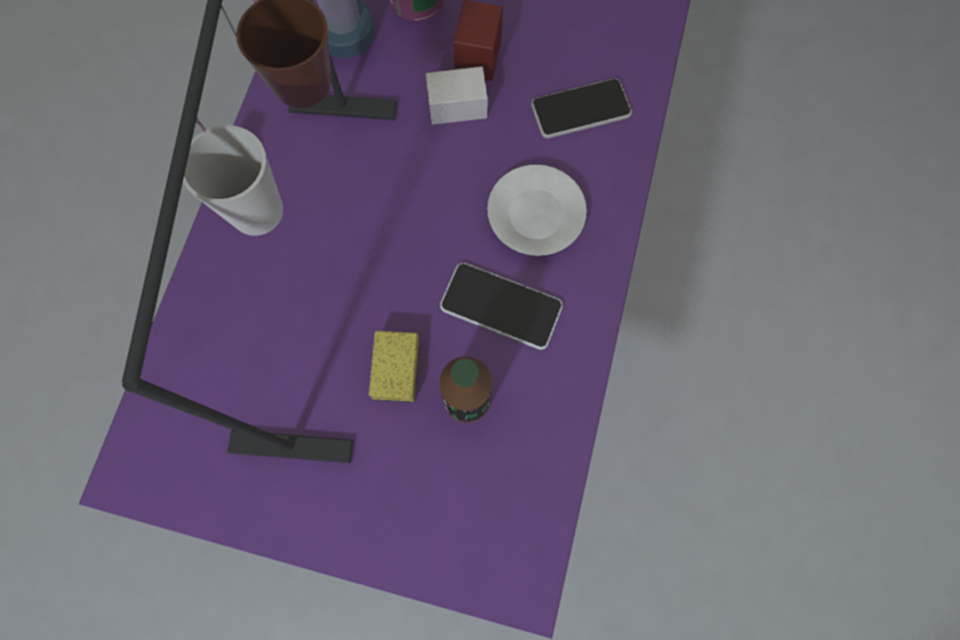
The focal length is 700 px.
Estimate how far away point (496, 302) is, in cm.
97.0
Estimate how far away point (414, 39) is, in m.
1.097
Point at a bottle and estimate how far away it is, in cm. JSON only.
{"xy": [466, 388], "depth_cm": 78.3}
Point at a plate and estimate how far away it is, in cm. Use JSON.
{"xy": [537, 210], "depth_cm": 101.2}
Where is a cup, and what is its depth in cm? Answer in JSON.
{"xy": [288, 45], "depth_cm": 69.4}
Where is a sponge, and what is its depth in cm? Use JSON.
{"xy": [394, 366], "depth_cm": 91.6}
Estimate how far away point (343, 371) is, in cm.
95.1
